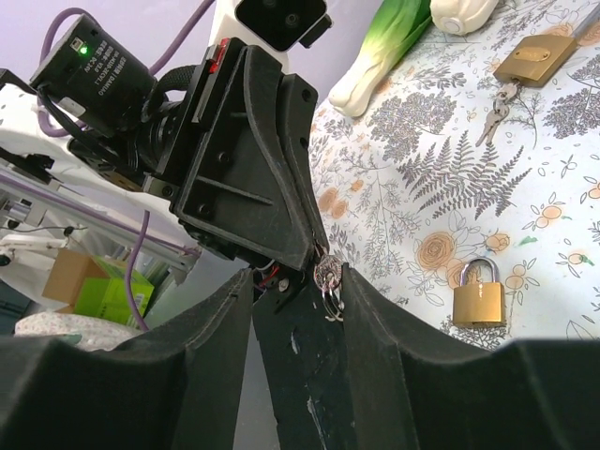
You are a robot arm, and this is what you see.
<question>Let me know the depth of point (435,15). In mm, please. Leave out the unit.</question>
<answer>453</answer>
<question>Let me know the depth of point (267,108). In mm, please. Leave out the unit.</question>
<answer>190</answer>
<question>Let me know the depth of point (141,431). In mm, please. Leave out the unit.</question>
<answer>52</answer>
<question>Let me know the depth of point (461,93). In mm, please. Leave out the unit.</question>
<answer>420</answer>
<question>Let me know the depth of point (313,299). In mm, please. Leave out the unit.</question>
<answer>451</answer>
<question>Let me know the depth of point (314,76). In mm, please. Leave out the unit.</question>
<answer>732</answer>
